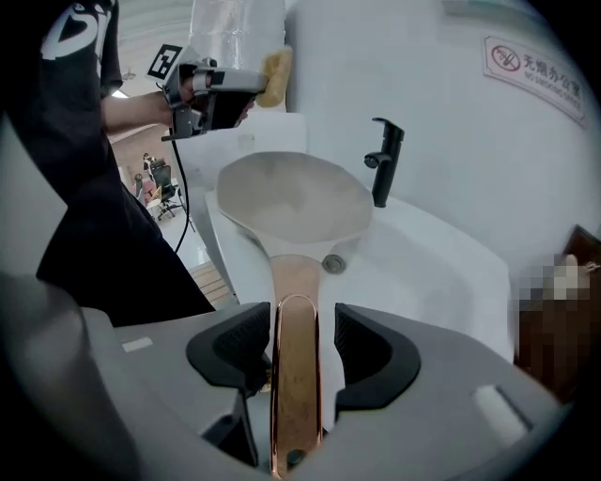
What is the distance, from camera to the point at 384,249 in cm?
21.8

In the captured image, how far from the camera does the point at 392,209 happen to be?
304 millimetres

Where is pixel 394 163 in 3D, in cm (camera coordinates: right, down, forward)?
(19.8, -15.2, 24.8)

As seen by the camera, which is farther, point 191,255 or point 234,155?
point 191,255

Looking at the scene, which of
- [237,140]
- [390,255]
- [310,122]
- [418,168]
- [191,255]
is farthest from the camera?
[191,255]

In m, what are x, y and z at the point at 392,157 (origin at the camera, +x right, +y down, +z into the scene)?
(0.189, -0.162, 0.239)

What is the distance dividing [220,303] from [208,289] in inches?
7.25

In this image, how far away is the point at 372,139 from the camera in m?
0.336

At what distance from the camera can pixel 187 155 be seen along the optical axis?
0.327 metres

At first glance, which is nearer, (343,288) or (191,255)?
(343,288)

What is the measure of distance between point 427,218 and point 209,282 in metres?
1.409

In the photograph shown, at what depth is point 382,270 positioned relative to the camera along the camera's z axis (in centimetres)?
19.0

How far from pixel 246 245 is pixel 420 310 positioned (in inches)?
10.27

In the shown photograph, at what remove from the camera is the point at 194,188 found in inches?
15.18

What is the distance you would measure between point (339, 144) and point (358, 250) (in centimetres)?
40.0

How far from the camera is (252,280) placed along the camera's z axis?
0.165 m

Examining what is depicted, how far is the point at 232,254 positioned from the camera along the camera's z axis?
0.193 meters

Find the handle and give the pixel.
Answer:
(294, 282)
